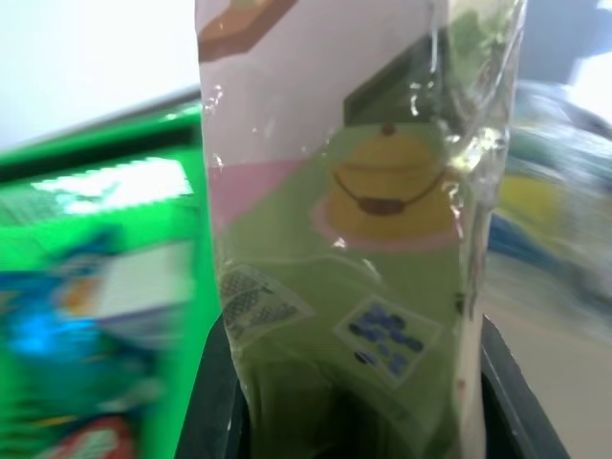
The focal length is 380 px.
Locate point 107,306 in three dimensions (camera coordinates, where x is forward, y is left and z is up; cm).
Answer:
(28.0, 14.8, -5.6)

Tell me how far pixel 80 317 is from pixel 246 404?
282mm

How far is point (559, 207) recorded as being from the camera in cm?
20.5

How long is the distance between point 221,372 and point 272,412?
0.035 feet

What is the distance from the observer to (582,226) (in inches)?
7.85

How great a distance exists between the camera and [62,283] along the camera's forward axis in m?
0.31

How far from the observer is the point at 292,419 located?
61 millimetres

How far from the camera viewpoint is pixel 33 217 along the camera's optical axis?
1.022ft

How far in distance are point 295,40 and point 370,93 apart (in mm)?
14

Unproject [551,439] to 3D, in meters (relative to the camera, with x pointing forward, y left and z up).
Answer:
(0.057, -0.037, -0.032)

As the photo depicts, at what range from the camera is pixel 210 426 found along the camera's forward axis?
5.6 cm

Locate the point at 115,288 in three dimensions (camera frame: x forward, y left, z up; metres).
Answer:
(0.290, 0.147, -0.044)

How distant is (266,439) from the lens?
0.06 meters

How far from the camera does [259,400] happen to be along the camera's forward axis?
6.1 cm

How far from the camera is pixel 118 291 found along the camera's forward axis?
287 mm
